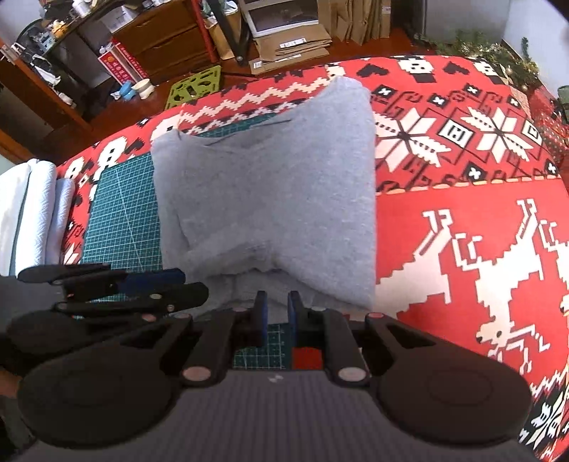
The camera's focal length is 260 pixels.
What's the distance to the spot at (313,206) from the camera position (mm)? 209
closer one? the spot at (84,242) / the spot at (237,36) spot at (84,242)
Work out how much farther the spot at (124,267) lies from the camera than the spot at (300,145) does. (in mm) 37
the depth at the spot at (252,165) (mm)? 250
